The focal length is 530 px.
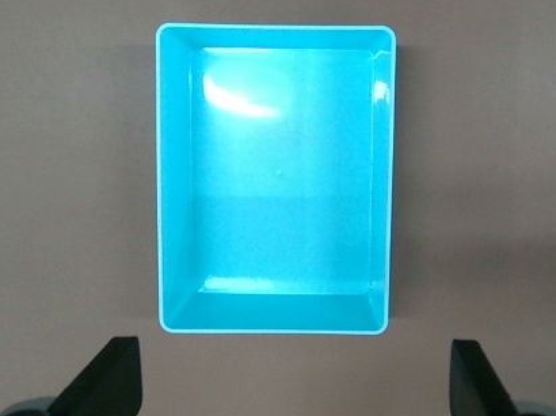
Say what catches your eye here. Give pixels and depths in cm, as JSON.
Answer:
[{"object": "blue container", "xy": [384, 178], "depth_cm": 57.3}]

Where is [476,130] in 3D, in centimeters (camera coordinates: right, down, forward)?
(24.2, -9.4, 61.5)

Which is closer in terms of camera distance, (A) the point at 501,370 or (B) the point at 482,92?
(B) the point at 482,92

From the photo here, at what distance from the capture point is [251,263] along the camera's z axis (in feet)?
2.18

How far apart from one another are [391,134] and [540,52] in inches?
9.34

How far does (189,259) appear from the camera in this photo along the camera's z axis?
64.7cm

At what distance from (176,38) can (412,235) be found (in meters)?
0.36

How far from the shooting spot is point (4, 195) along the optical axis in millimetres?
671

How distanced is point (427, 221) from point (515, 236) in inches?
4.44

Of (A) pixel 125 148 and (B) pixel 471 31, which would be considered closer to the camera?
(B) pixel 471 31

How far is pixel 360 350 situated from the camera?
0.67m

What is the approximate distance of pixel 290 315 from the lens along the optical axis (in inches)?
23.83

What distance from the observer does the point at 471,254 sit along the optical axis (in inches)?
25.18

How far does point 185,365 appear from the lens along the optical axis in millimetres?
689

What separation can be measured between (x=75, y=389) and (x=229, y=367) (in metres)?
0.58

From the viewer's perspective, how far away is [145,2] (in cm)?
62.1

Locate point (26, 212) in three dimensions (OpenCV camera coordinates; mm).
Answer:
(-305, 4, 672)

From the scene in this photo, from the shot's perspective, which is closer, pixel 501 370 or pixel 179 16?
pixel 179 16
